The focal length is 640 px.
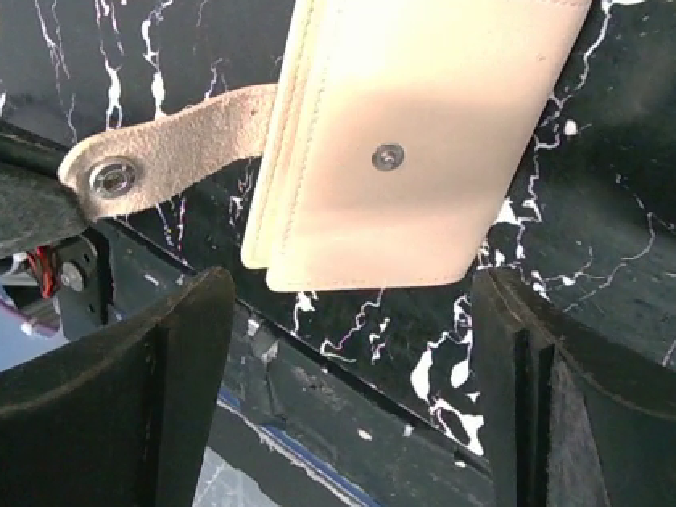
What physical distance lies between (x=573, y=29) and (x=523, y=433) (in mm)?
112

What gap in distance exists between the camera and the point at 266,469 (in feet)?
1.211

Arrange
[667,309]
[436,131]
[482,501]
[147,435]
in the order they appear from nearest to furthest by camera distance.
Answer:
1. [147,435]
2. [436,131]
3. [667,309]
4. [482,501]

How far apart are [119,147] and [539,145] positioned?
12.3cm

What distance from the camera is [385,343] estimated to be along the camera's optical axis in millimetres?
269

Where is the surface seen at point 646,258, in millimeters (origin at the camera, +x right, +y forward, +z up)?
(93, 184, -2)

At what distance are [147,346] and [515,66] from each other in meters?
0.116

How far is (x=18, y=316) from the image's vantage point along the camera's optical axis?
503 millimetres

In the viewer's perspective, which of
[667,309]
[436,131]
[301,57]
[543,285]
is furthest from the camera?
[543,285]

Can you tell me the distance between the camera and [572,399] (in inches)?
3.05

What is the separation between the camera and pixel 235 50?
25.1cm

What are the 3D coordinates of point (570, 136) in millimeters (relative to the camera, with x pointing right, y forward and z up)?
(69, 182, 35)

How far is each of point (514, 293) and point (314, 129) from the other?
0.206ft

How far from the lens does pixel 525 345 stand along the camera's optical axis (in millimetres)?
98

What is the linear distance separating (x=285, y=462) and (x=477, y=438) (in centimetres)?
13.1

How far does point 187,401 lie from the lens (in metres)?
0.114

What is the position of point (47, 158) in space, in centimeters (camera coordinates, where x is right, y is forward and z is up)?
(-5.7, 12.8, 1.9)

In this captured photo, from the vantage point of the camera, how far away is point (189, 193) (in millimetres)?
309

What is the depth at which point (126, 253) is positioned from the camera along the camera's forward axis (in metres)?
0.375

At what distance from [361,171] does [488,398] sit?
0.067 metres

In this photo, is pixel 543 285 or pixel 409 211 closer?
pixel 409 211

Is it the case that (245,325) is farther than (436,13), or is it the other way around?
(245,325)

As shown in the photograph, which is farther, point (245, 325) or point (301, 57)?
point (245, 325)
